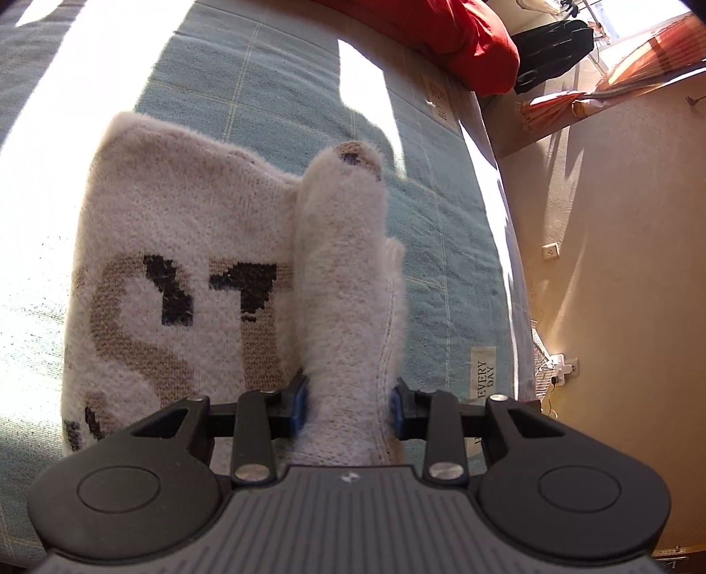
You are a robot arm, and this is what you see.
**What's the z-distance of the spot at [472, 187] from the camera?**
569mm

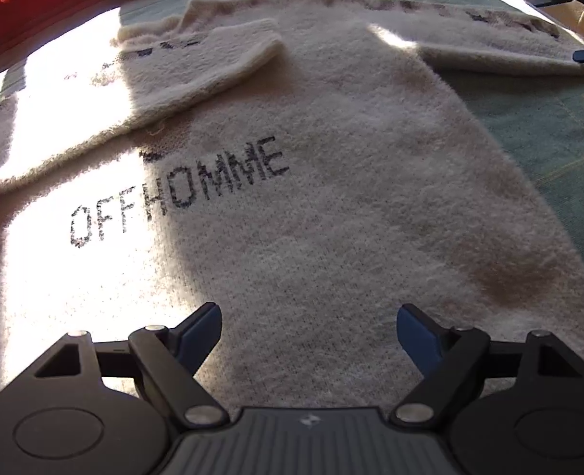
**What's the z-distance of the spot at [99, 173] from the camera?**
236mm

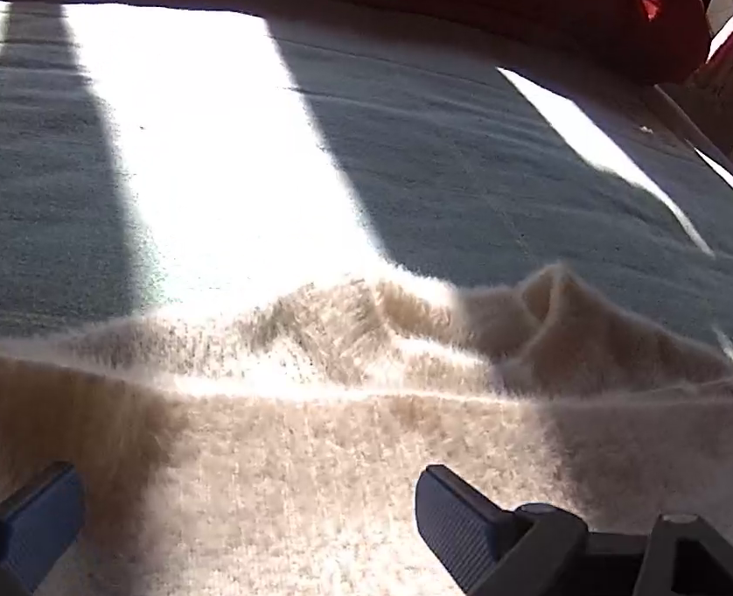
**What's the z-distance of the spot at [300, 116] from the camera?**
435mm

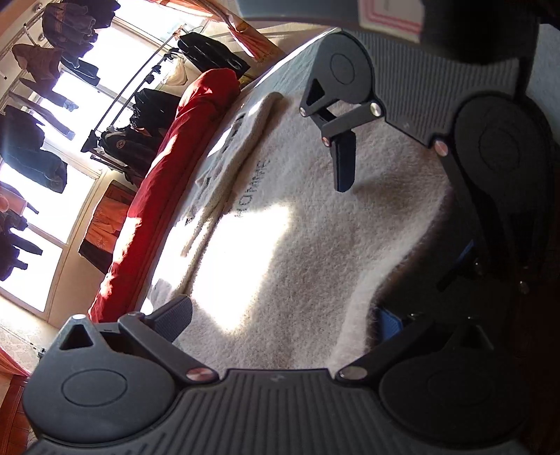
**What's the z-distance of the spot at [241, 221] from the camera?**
346mm

